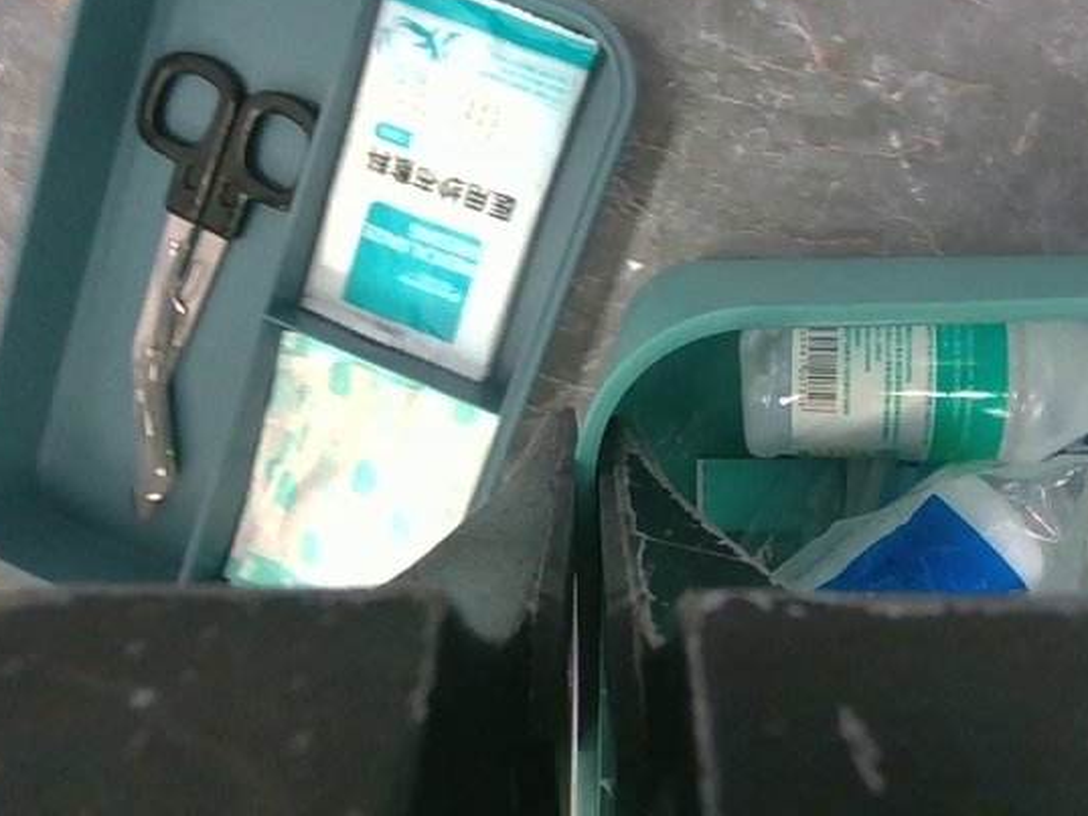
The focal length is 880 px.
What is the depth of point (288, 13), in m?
0.256
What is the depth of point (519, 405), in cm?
25.2
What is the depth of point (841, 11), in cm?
23.3
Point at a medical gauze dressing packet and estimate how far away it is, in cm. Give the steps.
Pixel: (475, 67)
Endpoints: (381, 341), (496, 2)
Apparent size = √((496 − 381)² + (341 − 2)²) = 358 px
Real size ≈ 10.0 cm
Depth = focal length × real size ÷ apparent size = 880 × 10.0 ÷ 358 = 24.6 cm
